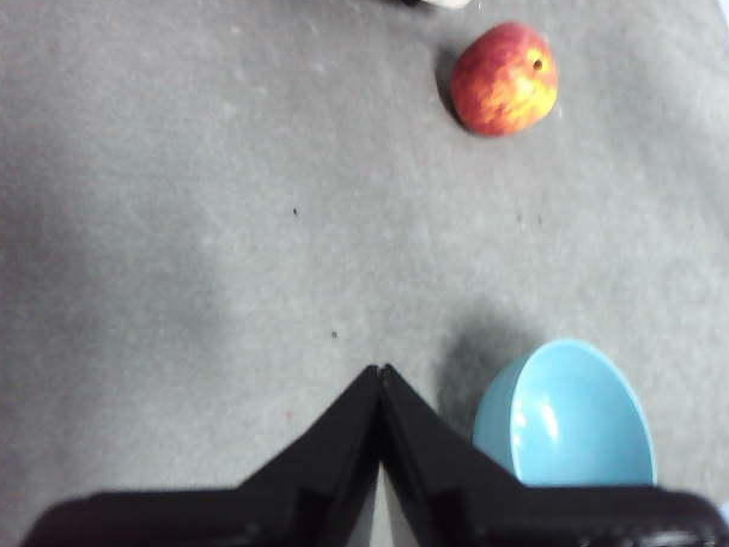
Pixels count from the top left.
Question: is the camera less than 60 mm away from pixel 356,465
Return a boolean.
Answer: false

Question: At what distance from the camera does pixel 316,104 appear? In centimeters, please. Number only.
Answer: 33.5

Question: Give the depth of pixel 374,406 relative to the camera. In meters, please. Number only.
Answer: 0.109

